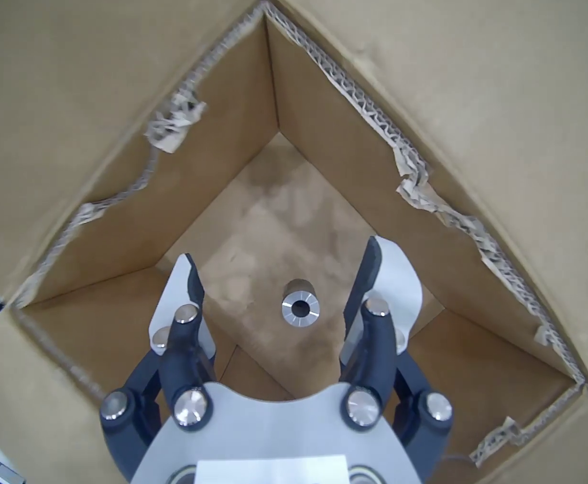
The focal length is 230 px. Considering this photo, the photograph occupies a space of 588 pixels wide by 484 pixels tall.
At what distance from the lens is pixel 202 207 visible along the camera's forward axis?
0.260m

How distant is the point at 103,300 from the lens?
190mm

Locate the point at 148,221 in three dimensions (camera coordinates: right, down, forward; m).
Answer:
(-0.122, -0.015, 0.188)

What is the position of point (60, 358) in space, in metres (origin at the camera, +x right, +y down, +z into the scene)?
(-0.148, 0.074, 0.134)

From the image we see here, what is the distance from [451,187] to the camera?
11.6 cm

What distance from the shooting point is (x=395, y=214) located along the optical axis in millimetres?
182

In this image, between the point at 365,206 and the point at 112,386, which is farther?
the point at 365,206

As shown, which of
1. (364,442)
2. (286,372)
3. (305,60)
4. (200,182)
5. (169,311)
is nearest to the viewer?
(364,442)

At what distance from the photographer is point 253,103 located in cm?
17.1

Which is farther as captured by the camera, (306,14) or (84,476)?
(84,476)

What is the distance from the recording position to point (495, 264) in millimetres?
124

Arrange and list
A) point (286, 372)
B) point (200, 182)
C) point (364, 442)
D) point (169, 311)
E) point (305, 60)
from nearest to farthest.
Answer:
point (364, 442), point (169, 311), point (305, 60), point (200, 182), point (286, 372)

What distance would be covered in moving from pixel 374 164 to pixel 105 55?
0.489 ft

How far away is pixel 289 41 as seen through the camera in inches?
4.43

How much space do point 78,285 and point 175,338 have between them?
16.1cm

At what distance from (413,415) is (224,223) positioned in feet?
0.808

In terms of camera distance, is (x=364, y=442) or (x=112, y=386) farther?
(x=112, y=386)

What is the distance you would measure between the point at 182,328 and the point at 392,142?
0.126 metres

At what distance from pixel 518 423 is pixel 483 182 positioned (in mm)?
166

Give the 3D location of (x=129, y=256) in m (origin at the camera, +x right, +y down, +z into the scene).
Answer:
(-0.152, 0.014, 0.207)

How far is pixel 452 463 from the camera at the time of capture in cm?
15.7

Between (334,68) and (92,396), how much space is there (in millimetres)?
235

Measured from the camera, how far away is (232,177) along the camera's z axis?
0.260 meters
